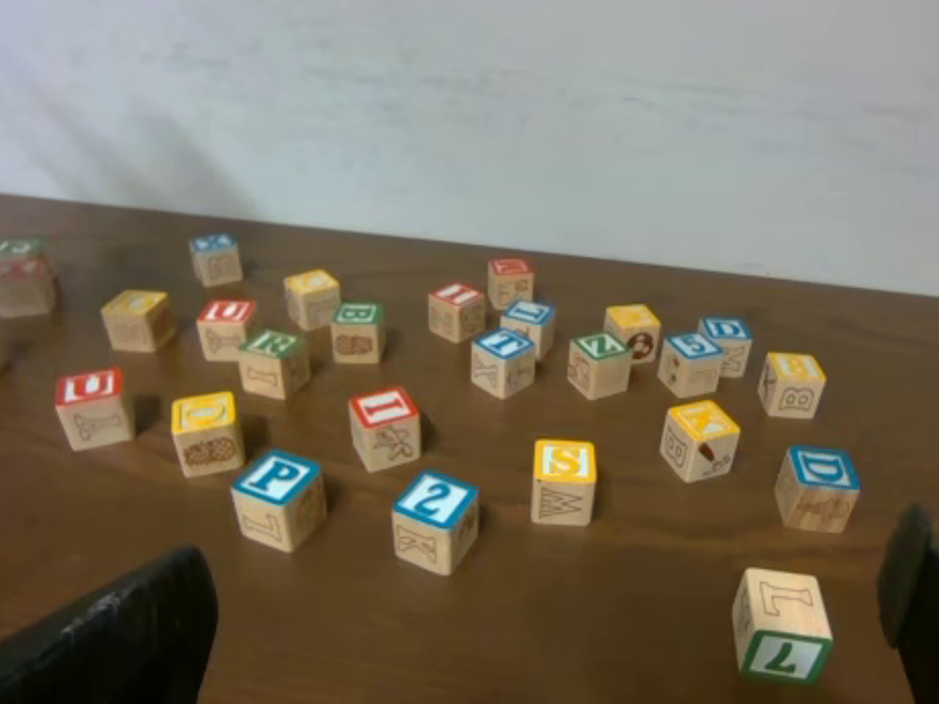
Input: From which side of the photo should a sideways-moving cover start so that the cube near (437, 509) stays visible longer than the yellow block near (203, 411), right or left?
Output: Left
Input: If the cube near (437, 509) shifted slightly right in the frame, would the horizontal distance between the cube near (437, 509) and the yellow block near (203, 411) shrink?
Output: No
